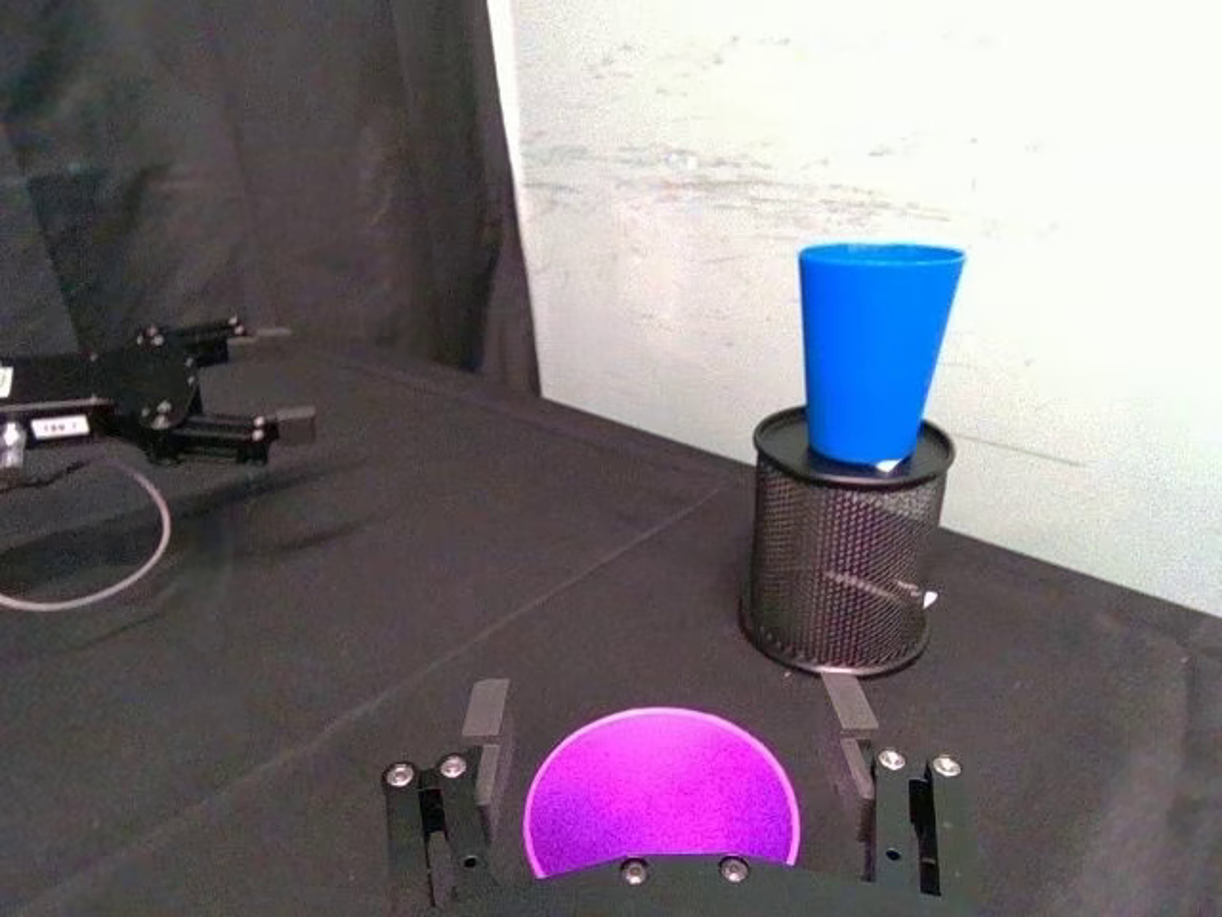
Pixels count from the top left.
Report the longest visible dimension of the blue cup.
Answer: Approximately 9.5 cm.
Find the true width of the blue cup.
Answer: Approximately 5.0 cm.
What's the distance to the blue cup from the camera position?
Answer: Approximately 27.5 cm.
